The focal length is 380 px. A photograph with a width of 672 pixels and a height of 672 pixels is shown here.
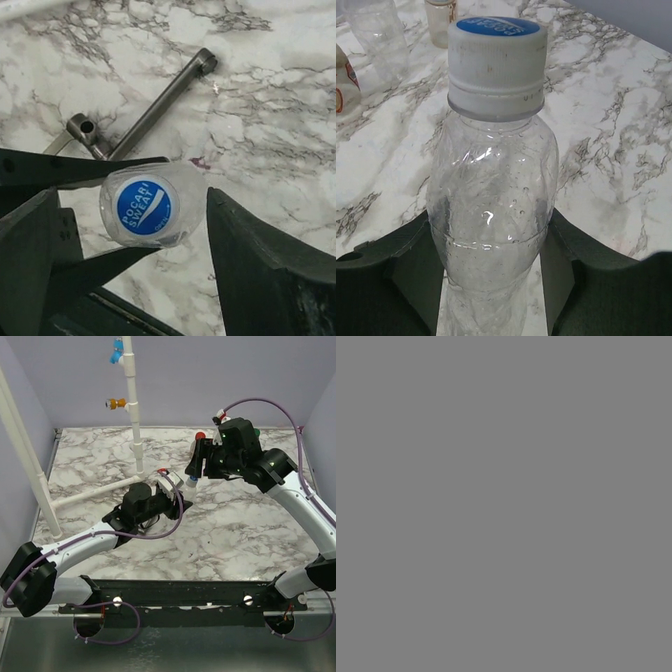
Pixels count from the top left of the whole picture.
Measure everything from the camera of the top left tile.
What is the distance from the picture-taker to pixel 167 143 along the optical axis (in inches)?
18.43

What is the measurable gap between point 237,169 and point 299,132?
7.8 cm

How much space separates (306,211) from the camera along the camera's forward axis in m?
0.415

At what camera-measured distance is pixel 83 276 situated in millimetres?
214

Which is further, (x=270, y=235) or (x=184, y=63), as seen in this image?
(x=184, y=63)

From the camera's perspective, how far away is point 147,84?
0.472 metres

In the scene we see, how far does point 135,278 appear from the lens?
1.636 ft

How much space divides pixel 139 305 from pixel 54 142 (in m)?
0.244

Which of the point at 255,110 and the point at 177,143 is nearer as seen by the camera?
the point at 255,110

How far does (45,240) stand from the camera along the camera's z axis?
4.98 inches

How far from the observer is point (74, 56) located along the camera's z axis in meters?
0.509

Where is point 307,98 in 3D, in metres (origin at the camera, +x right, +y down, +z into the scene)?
(0.149, -0.075, 0.406)

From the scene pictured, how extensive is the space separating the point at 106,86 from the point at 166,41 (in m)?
0.099

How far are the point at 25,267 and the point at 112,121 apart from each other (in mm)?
400

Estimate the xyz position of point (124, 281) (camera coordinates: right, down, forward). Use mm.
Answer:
(-59, 151, 505)

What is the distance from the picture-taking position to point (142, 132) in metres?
0.463

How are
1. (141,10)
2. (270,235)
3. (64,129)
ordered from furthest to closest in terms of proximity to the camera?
(64,129) > (141,10) > (270,235)

